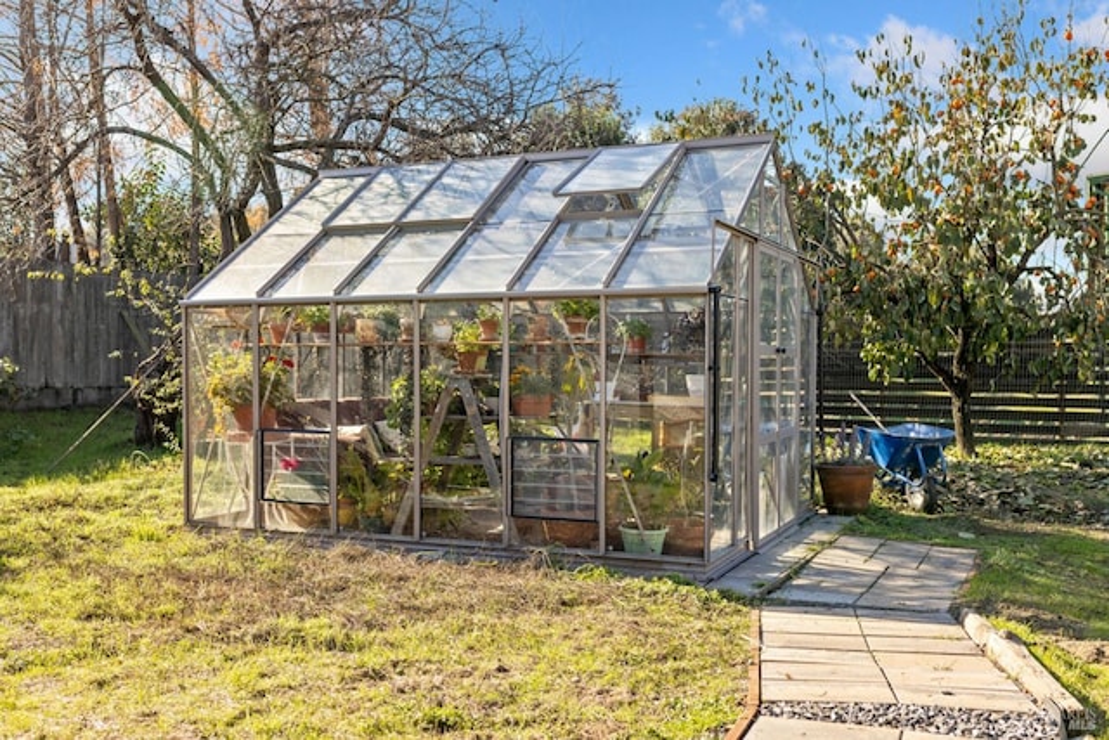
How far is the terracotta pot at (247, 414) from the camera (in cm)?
779.7
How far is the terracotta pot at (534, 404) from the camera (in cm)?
694.9
